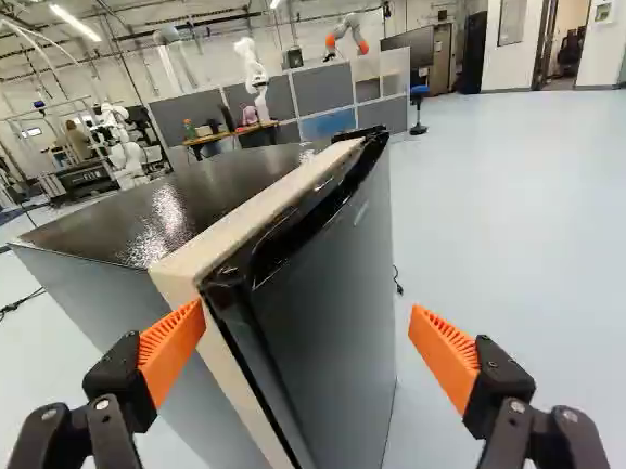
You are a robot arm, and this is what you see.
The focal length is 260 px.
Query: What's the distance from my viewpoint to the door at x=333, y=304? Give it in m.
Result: 0.29
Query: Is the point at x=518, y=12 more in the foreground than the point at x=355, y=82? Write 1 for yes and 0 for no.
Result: 0
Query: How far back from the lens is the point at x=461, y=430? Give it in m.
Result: 0.70
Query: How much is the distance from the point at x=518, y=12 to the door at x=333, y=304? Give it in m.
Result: 9.20
